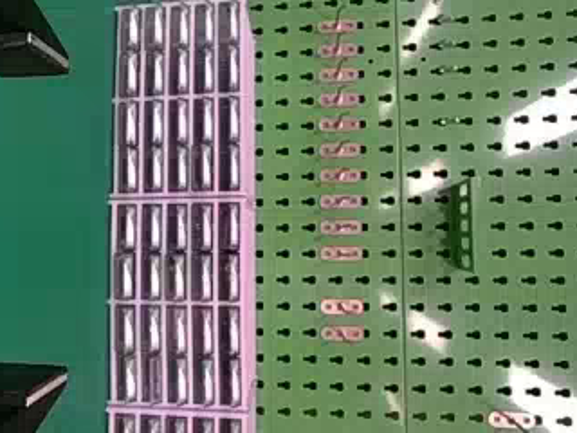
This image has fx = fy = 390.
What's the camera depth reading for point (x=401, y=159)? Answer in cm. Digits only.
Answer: 76.6
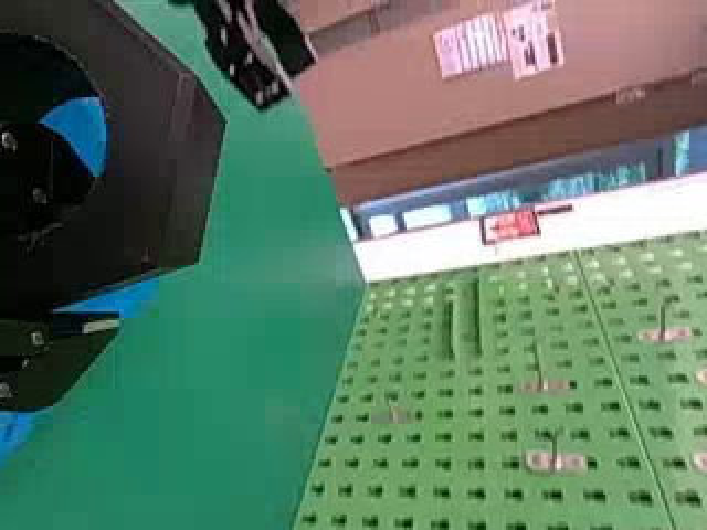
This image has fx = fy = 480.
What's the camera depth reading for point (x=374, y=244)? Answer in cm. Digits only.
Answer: 168.2
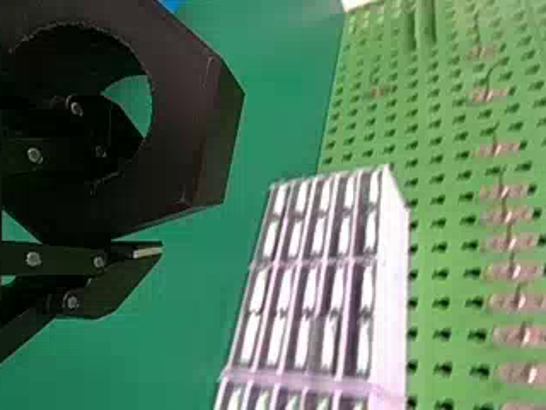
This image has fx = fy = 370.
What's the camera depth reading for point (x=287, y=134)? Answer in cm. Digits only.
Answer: 77.8
